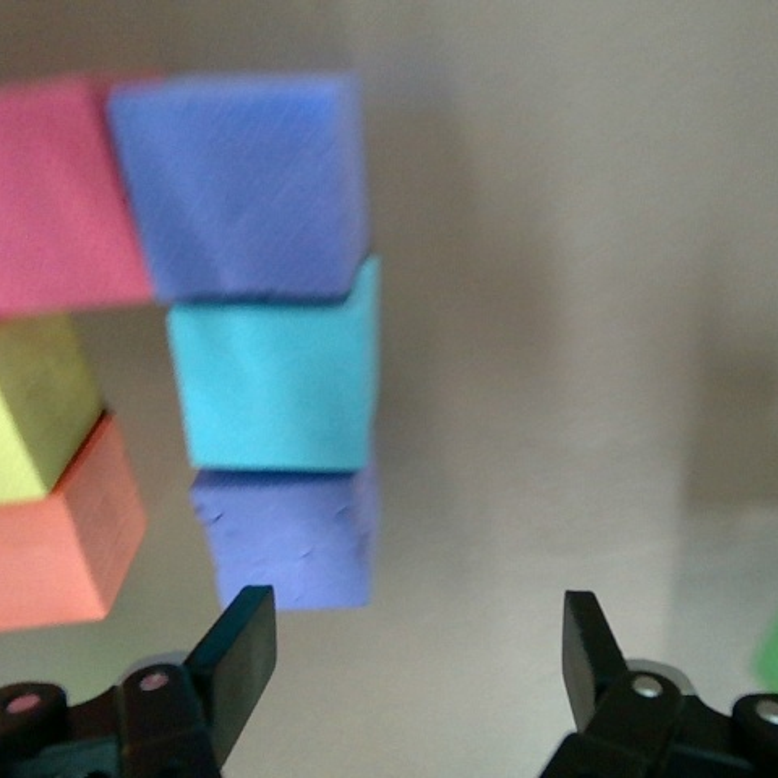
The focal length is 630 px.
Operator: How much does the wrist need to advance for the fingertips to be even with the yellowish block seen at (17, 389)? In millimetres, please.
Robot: 49 millimetres forward.
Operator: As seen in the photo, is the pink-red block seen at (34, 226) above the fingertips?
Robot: Yes.
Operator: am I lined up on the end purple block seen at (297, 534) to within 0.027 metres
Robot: no
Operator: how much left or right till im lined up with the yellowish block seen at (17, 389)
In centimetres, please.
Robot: Just about 13.8 centimetres left.
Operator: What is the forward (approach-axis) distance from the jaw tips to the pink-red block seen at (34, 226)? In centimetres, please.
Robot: 2.2 centimetres from the fingertips.
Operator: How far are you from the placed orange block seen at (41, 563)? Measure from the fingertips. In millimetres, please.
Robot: It's 162 millimetres.
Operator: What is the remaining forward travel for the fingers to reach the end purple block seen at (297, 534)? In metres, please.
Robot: 0.071 metres in the pointing direction.
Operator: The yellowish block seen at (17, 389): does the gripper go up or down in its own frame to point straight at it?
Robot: The gripper should go up.
